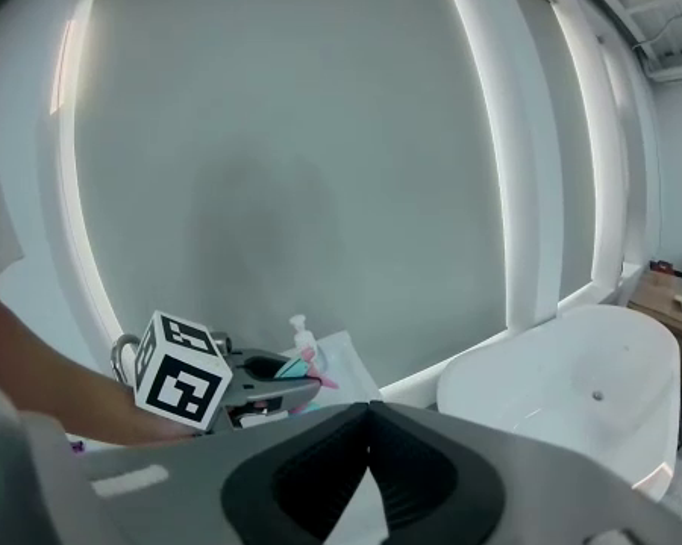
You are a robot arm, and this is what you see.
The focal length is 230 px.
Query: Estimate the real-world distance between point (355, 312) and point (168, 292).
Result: 617 mm
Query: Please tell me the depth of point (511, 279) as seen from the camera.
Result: 863 mm
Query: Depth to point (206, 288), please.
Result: 672 mm
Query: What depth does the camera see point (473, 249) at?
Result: 835 mm
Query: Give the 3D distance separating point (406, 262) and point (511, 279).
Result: 537 mm
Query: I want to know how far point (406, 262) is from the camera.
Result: 789 mm
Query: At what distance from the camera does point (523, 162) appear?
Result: 669 mm
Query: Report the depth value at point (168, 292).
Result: 649 mm
